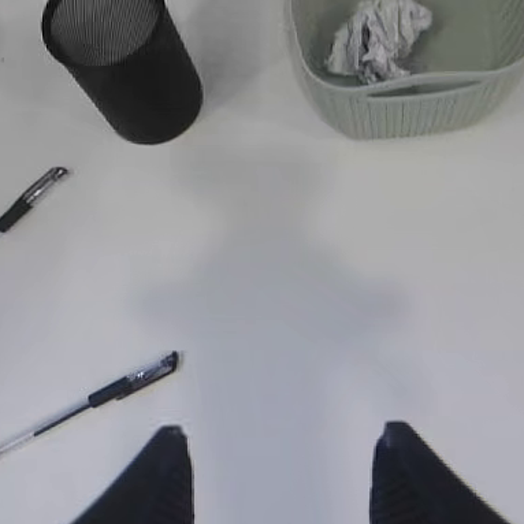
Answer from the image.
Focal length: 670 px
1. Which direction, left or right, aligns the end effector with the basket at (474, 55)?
Confirmed: right.
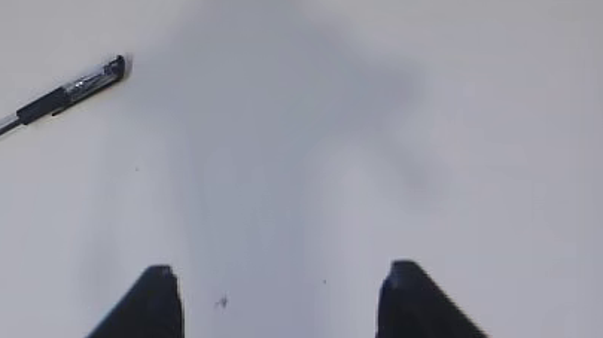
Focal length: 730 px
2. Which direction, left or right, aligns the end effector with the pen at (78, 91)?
Confirmed: left.
